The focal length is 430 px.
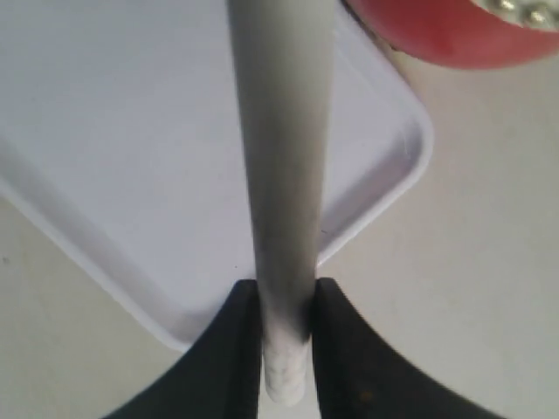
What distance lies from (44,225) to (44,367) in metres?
0.08

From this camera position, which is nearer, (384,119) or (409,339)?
(384,119)

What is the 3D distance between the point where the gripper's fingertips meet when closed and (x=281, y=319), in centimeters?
0.9

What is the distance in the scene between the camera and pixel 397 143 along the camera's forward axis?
247 mm

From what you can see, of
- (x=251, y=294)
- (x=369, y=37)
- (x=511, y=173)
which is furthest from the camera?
(x=511, y=173)

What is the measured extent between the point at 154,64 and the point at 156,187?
2.55 inches

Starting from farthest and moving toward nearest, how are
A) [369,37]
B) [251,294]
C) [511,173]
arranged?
[511,173], [369,37], [251,294]

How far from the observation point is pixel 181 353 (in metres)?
0.26

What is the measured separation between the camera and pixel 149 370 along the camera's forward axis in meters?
0.25

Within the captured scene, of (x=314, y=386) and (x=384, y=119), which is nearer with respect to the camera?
(x=384, y=119)

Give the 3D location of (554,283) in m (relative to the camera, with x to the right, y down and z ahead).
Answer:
(0.177, 0.059, 0.279)

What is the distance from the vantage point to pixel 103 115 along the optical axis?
0.742 feet

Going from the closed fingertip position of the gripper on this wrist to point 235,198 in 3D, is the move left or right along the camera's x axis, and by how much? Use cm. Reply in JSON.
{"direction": "left", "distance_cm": 2.6}

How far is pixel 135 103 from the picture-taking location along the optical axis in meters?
0.23

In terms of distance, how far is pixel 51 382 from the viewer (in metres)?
0.25

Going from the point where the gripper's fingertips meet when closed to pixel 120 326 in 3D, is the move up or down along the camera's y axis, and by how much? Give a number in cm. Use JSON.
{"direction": "down", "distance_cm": 4.3}

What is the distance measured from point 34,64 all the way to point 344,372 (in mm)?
219

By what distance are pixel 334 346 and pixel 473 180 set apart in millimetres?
207

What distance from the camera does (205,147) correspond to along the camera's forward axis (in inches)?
9.25

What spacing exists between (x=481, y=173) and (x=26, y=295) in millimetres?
268

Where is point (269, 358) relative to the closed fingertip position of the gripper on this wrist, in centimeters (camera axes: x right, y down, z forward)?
(-0.4, 1.3, 0.3)

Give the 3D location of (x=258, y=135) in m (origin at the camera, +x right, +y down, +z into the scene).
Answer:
(-0.004, -0.011, 0.085)

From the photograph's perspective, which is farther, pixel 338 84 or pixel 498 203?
pixel 498 203

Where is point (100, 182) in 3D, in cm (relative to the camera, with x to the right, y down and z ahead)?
(-9.5, -0.5, 23.2)

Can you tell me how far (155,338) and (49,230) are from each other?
85 mm

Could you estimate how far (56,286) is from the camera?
238 mm

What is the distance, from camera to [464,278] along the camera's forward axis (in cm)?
27.0
